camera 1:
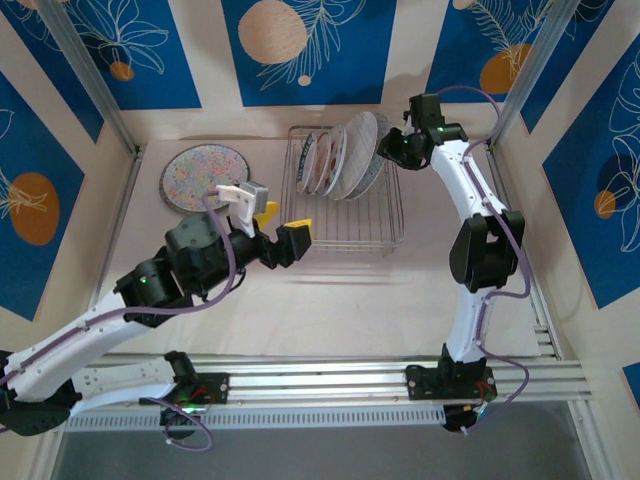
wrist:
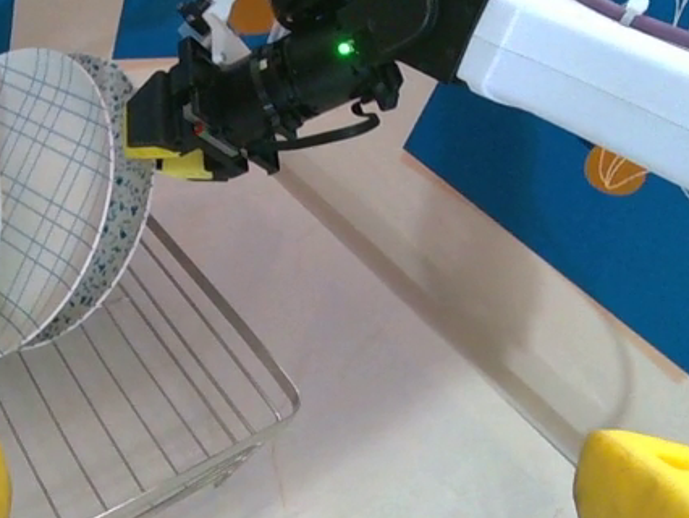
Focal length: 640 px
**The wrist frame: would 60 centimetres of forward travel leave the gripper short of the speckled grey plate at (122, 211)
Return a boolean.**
false

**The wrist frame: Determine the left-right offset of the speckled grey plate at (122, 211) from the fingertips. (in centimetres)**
left by 11.5

